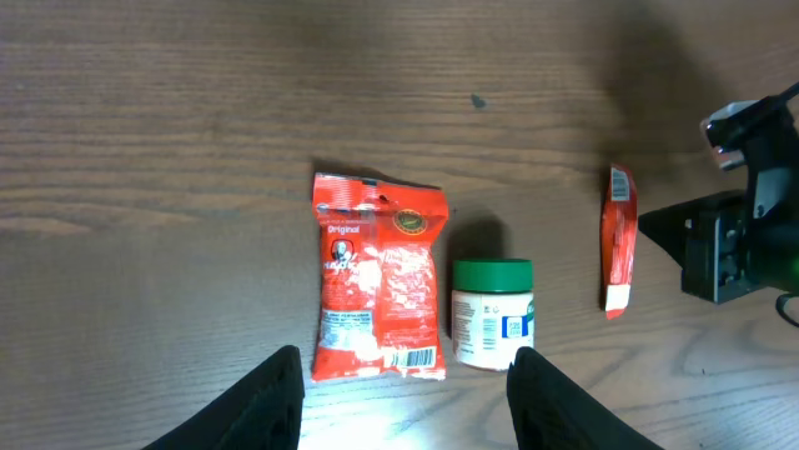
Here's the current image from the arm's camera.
Q1. If the green ribbed lid near column 481, row 275 drifted to the right in the image, would it gain clearance from the barcode near column 619, row 183?
(A) yes
(B) no
A1. B

Q2. Suppose the arm on whichever side of the frame is closer handles the barcode near column 619, row 183. Is that the left-side arm?
(A) no
(B) yes
A2. A

